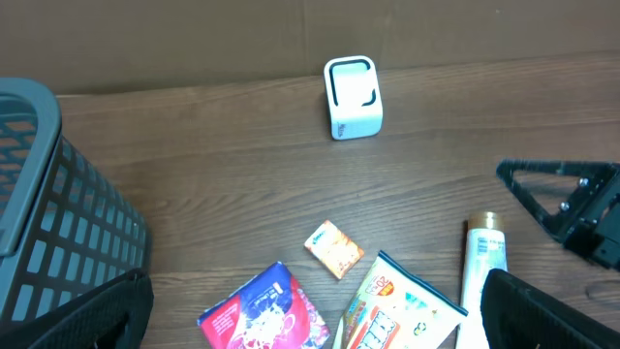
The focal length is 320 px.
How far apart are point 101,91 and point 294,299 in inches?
23.82

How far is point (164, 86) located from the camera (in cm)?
65.5

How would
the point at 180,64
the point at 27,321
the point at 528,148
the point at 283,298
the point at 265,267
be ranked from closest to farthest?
the point at 27,321, the point at 283,298, the point at 265,267, the point at 528,148, the point at 180,64

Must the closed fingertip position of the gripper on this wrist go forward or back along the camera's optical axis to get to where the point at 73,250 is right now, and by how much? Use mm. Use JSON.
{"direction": "forward", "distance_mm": 209}

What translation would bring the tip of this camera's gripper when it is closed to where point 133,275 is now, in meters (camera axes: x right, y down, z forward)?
(-0.049, -0.006, -0.008)

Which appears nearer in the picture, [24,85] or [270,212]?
[24,85]

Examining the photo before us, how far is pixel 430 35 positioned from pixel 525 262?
16.66 inches

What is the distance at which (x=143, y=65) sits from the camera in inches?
24.22

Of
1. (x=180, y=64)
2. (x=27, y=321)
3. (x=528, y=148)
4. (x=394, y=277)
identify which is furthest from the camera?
(x=180, y=64)

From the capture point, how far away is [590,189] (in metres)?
0.222

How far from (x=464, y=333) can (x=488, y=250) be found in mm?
117

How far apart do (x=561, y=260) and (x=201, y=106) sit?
67.4 cm

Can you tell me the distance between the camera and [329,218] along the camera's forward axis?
0.514 metres

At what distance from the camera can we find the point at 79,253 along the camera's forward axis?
1.035 ft

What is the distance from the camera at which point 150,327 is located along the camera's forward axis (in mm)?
451

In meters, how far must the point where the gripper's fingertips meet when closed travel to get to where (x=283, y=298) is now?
0.338

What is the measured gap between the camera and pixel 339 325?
0.444 m

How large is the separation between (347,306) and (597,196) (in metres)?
0.325

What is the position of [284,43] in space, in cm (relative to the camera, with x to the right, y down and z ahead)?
(-5.0, -24.7, 58.7)

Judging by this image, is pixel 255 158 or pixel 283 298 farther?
pixel 255 158

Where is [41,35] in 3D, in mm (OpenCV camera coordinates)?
(-478, -248, 552)

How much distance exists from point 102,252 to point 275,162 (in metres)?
0.295

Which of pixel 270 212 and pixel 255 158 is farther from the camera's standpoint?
pixel 255 158

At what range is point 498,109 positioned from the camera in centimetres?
59.7

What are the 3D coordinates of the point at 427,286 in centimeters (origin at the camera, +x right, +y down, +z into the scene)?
(16.0, 15.3, 43.1)

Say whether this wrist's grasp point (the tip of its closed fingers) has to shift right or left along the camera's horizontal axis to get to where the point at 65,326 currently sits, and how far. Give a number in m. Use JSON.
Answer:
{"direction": "left", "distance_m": 0.049}

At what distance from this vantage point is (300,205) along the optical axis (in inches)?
20.73
